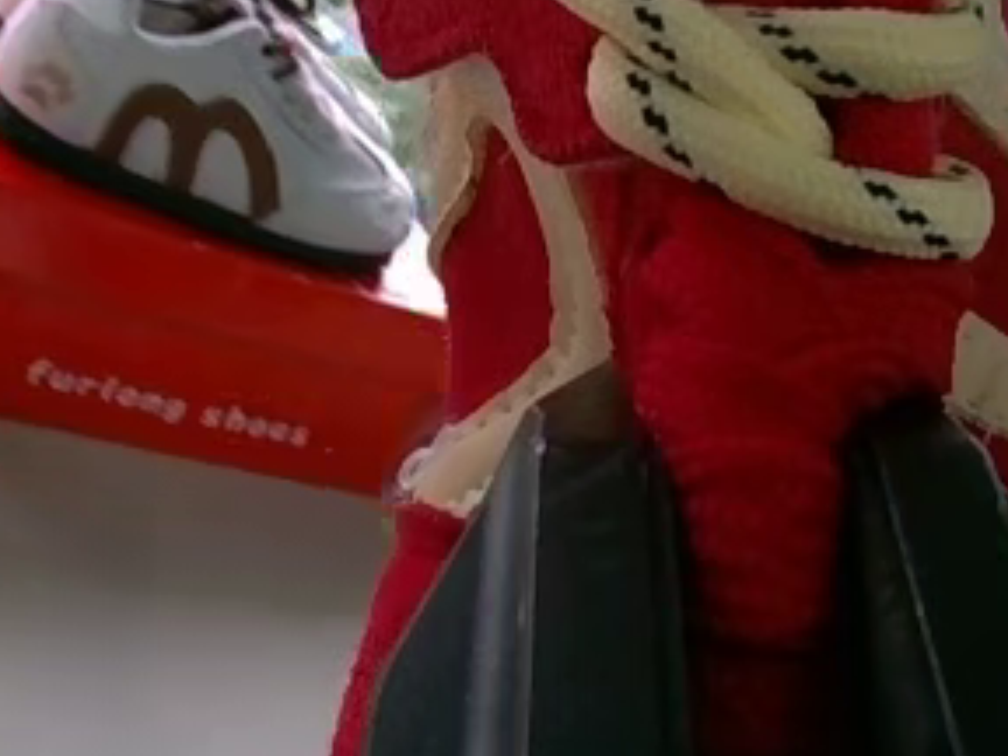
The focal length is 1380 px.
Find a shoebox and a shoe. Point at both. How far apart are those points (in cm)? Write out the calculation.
Shoebox: pixel (281, 362), depth ≈ 44.6 cm
Shoe: pixel (180, 106), depth ≈ 39.2 cm
Gap in the image plane ≈ 7.6 cm
Depth gap = 44.6 - 39.2 = 5.4 cm
Total distance = √(gap in the image plane² + depth gap²) = √(7.6² + 5.4²) = 9.3 cm
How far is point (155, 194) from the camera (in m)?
0.40
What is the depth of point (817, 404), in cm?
7.8
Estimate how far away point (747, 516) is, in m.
0.07
